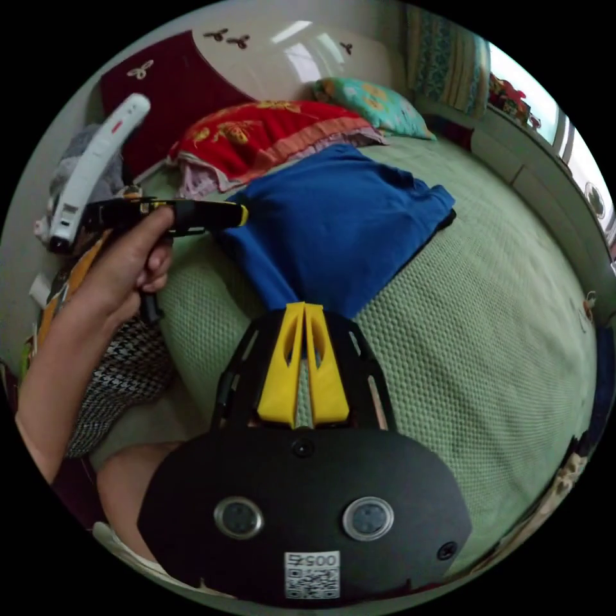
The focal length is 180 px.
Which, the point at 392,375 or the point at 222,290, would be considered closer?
the point at 392,375

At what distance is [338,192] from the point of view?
230 millimetres

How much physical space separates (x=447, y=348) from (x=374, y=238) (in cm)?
16.4

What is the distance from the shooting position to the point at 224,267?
236 mm

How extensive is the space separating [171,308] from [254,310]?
0.472 ft

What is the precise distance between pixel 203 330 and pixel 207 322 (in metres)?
0.012

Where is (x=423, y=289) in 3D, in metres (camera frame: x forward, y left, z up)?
(0.202, -0.144, 0.029)

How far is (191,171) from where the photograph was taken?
28.3 centimetres

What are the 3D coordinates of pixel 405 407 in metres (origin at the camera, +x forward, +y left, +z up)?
(0.157, -0.100, -0.100)

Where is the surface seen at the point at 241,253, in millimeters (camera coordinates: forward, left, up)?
(211, 87, 75)

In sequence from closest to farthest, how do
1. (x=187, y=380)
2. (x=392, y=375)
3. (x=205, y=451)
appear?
(x=205, y=451) → (x=392, y=375) → (x=187, y=380)

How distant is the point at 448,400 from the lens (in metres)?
0.152

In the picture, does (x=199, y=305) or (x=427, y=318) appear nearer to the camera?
(x=427, y=318)

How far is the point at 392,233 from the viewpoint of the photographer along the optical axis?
20.9 cm

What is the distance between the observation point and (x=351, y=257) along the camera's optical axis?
20.3cm

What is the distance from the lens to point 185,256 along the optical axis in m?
0.248

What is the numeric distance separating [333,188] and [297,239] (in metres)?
0.113

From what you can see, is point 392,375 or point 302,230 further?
point 302,230

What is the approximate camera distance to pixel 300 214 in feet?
0.710

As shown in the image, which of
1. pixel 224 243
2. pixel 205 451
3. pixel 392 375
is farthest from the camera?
pixel 224 243

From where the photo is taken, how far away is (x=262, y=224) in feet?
0.740

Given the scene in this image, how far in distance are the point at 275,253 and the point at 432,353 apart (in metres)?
0.224

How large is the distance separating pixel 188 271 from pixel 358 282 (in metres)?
0.250
